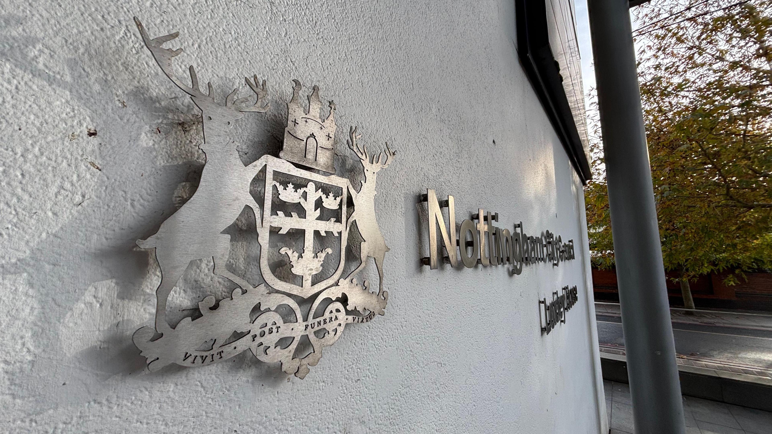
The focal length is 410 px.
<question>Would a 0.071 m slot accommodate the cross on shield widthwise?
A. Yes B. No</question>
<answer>B</answer>
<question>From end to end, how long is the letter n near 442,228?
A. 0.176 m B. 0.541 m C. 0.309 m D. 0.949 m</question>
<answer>A</answer>
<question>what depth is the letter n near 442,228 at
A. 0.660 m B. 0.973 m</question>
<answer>B</answer>
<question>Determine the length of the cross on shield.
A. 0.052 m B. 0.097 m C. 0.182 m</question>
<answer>C</answer>
